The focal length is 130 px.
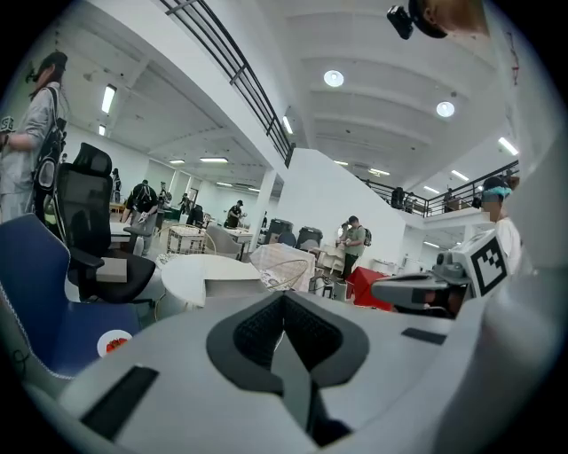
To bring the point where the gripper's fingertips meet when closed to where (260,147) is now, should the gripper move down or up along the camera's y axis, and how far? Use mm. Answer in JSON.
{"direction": "up", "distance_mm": 1770}

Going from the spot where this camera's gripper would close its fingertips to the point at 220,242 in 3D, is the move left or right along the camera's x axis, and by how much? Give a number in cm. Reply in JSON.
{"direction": "left", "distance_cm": 67.6}

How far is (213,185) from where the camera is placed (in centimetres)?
592.4

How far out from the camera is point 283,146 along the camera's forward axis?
4.008m

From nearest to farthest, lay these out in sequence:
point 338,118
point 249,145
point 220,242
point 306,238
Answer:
point 220,242 → point 249,145 → point 306,238 → point 338,118

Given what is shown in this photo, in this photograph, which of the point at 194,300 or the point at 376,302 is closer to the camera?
the point at 194,300

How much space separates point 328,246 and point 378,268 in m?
1.552

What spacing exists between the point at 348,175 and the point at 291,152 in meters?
2.107

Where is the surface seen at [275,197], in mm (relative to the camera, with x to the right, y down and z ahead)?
(-383, -1400, 6197)

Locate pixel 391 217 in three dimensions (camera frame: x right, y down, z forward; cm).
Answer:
(320.2, -27.6, 333.9)

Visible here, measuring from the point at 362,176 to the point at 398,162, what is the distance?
87.27 inches

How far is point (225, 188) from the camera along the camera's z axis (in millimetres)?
6042

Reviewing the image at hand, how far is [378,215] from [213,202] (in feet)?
22.164

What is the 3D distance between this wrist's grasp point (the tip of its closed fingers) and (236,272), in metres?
0.500

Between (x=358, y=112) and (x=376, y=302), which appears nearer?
(x=376, y=302)

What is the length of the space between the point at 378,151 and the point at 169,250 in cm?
855.6

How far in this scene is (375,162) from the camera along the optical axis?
631.1cm

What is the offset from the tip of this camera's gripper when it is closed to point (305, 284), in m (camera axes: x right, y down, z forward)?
(0.237, 0.586, 1.303)

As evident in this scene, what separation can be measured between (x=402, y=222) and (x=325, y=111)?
5.039 meters

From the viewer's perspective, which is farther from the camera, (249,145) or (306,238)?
(306,238)

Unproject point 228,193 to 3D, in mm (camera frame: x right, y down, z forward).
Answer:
(-2668, -1612, 6112)

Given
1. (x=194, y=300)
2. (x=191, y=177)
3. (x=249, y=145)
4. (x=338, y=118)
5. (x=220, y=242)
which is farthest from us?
(x=191, y=177)

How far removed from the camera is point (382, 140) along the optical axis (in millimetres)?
4580

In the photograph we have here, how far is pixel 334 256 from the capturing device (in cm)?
359.7

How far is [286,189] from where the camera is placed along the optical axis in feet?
14.022

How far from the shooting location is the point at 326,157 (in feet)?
13.081

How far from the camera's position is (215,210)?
602.5cm
